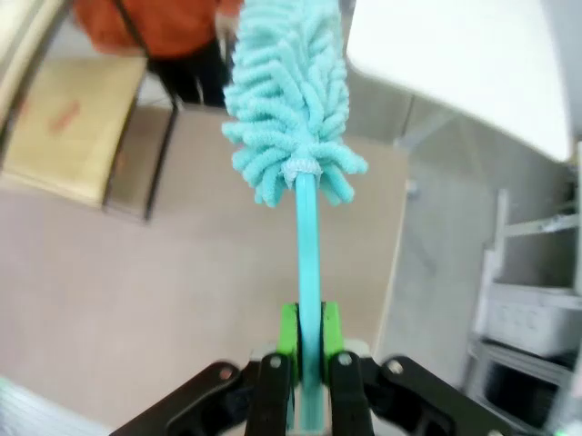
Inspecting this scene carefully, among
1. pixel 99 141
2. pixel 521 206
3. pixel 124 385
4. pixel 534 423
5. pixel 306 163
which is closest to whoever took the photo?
pixel 306 163

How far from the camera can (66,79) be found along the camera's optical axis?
37.3 centimetres

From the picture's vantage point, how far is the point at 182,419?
78mm

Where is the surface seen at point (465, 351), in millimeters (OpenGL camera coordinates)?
(874, -594, -1340)

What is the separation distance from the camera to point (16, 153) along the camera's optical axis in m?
0.365

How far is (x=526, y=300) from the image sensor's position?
115.9 centimetres

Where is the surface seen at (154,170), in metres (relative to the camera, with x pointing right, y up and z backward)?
(-0.212, 0.095, -0.519)

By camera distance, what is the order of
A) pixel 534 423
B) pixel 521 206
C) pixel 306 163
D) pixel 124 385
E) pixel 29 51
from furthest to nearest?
pixel 521 206
pixel 534 423
pixel 124 385
pixel 29 51
pixel 306 163

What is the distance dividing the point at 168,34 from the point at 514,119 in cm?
67.4

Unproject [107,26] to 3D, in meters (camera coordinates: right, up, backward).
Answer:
(-0.297, 0.343, -0.439)

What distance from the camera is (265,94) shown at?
0.480 ft

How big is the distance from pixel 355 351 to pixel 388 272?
40.1 cm

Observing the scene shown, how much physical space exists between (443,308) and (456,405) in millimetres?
1493

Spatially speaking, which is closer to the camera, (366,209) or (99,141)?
(99,141)

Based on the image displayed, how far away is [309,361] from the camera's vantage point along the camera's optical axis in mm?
121

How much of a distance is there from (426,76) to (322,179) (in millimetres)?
497

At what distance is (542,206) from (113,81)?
1.900 metres

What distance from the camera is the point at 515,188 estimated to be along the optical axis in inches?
55.16

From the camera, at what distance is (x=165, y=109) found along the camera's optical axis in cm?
53.3

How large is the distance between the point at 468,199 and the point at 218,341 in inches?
54.37

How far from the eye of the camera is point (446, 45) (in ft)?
1.694

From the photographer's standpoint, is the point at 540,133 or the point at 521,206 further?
the point at 521,206

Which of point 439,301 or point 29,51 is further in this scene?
point 439,301
